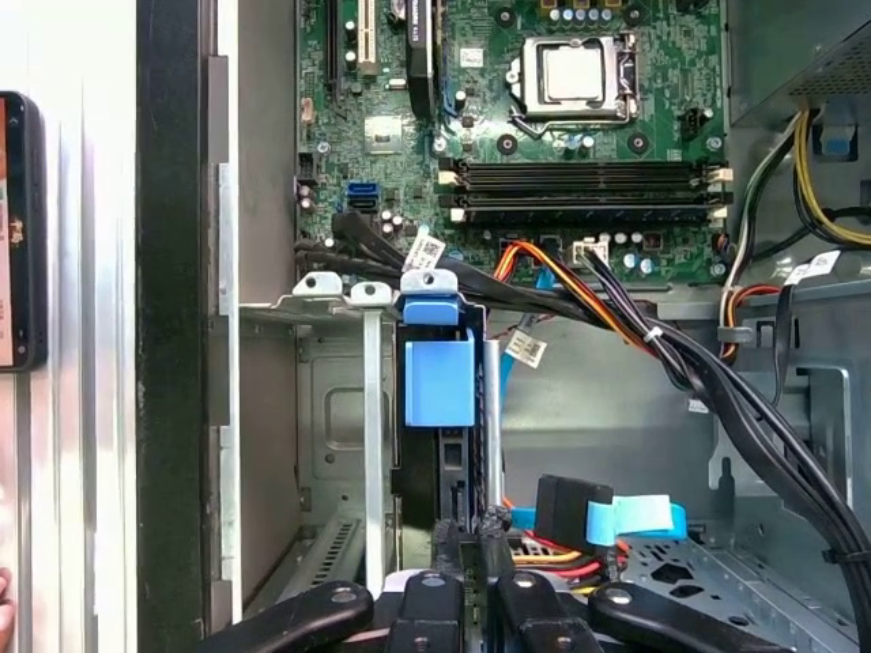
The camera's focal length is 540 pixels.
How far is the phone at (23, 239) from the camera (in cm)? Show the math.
Physical span: about 16.3 cm
Edges: (23, 95), (23, 370)
Span in the image = 370 - 95 = 275 px
Depth = focal length * physical span / span in the image = 540 * 16.3 / 275 = 32.0 cm
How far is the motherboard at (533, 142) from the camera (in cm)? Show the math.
Physical span: about 24.3 cm
Edges: (300, 142), (724, 142)
Span in the image = 724 - 300 = 424 px
Depth = focal length * physical span / span in the image = 540 * 24.3 / 424 = 30.9 cm
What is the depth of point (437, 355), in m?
0.164
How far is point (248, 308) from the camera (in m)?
0.171
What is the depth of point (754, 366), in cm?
26.8
